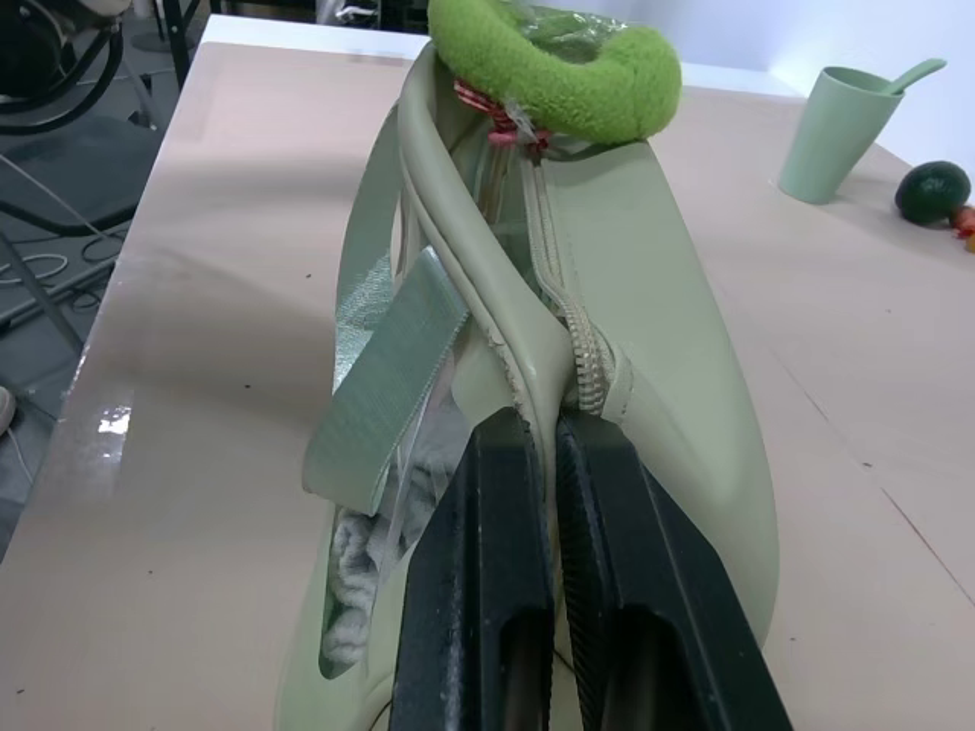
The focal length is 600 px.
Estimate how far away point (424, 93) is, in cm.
13.3
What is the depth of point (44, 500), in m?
0.227
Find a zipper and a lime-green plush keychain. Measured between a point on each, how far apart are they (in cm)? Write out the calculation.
Zipper: pixel (594, 357), depth ~ 9.9 cm
Lime-green plush keychain: pixel (614, 98), depth ~ 14.3 cm
Offset across the image ~ 6.4 cm
Depth offset = 14.3 - 9.9 = 4.4 cm
Straight-line distance = sqrt(offset across the image**2 + depth offset**2) = sqrt(6.4**2 + 4.4**2) = 7.8 cm
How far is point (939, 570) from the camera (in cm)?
26.7
